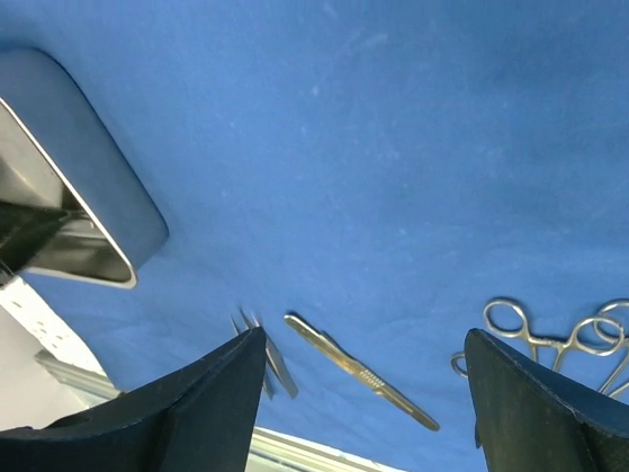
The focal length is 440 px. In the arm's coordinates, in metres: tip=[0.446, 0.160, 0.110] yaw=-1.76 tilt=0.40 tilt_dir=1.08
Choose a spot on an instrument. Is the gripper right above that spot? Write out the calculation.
Instrument: at (313, 337)
Spot straight below the gripper: (438, 192)
Gap right in the image ≈ -0.080 m
Gap up in the image ≈ -0.144 m
Image right, in the arm's axes = (cos(yaw), sin(yaw)) = (cos(-1.76), sin(-1.76)) = (-0.188, -0.982)
Image up, in the arm's axes = (-sin(yaw), cos(yaw)) = (0.982, -0.188)
Move = gap right × image right + gap up × image up = -0.080 × (-0.188, -0.982) + (-0.144) × (0.982, -0.188) = (-0.126, 0.106) m
Goal = tip + move = (0.446, 0.160) + (-0.126, 0.106) = (0.320, 0.266) m
Length of the move = √((-0.126)² + 0.106²) = 0.165 m
Lined up (within 0.02 m)? 0.165 ≥ 0.02, so no
